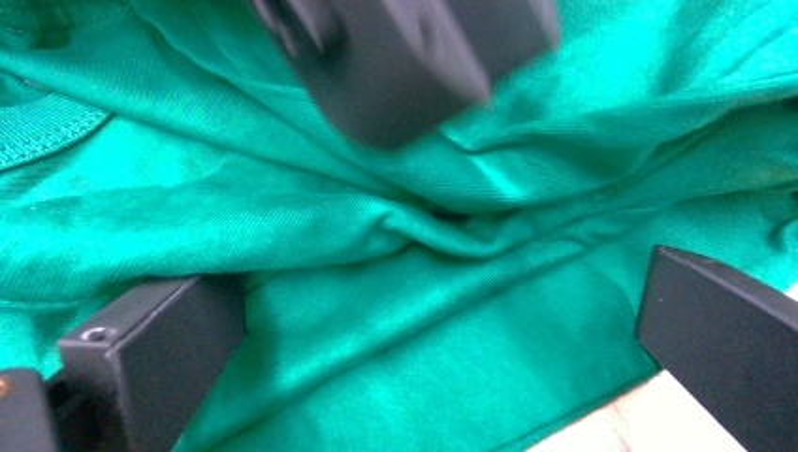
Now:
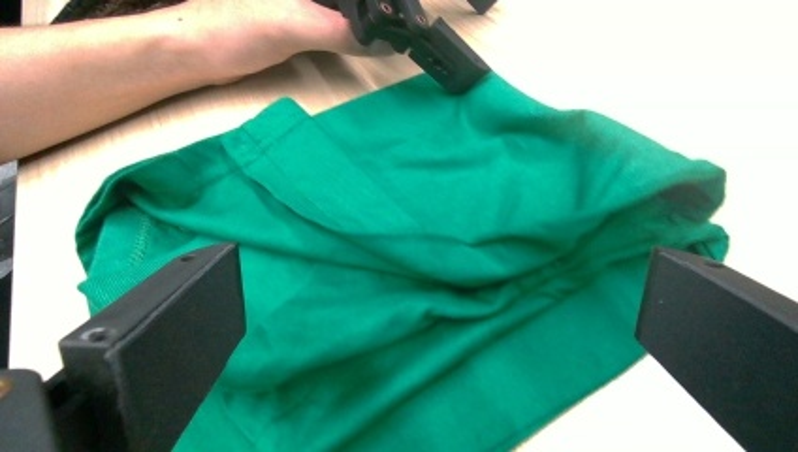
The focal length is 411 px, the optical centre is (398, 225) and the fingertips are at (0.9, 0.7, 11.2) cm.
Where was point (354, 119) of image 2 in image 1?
out of view
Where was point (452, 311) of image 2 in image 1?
[425, 240]
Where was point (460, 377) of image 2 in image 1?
[425, 347]
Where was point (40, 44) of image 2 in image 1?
out of view
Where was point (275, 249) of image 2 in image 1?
[165, 125]
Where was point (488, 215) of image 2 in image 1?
[500, 106]
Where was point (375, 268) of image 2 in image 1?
[314, 169]
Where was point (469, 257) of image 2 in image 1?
[462, 164]
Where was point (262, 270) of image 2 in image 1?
[142, 155]
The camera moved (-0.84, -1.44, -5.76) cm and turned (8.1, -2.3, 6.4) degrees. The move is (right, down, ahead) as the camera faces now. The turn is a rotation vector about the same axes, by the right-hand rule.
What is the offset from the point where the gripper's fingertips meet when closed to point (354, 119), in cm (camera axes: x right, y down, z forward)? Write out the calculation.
Match in image 1: out of view, so can't triangulate
Depth ≈ 21.7 cm
Right of the camera = (x − centre x) × depth / focal length = (354 − 398) × 21.7 / 411 = -2.3 cm
Down from the camera = (y − centre y) × depth / focal length = (119 − 225) × 21.7 / 411 = -5.6 cm
From the fingertips = (right, down, depth) − fingertips = (-2.3, -5.6, 21.7) − (0.9, 0.7, 11.2) = (-3.2, -6.3, 10.5) cm
Between the fingers? no
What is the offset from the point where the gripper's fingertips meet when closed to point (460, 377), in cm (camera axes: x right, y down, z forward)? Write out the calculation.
Match in image 1: (425, 347)
Lens distortion: small
With the camera's turn undone = (425, 347) rotated by (-8.1, 2.3, -6.4) degrees = (461, 409)
Shift in y = 409 − 377 = 32 px
Pixels from centre = 409 − 225 = 184 px
Depth = (focal length × move down − pixels from centre × move ahead) / shift = (411 × (-1.44) − 184 × (-5.76)) / 32 = (-591.84 − (-1059.84)) / 32 = 468 / 32 = 14.6 cm
Right of the camera = (x − centre x) × depth / focal length = (460 − 398) × 14.6 / 411 = 2.2 cm
Down from the camera = (y − centre y) × depth / focal length = (377 − 225) × 14.6 / 411 = 5.4 cm
From the fingertips = (right, down, depth) − fingertips = (2.2, 5.4, 14.6) − (0.9, 0.7, 11.2) = (1.3, 4.7, 3.4) cm
Between the fingers? no
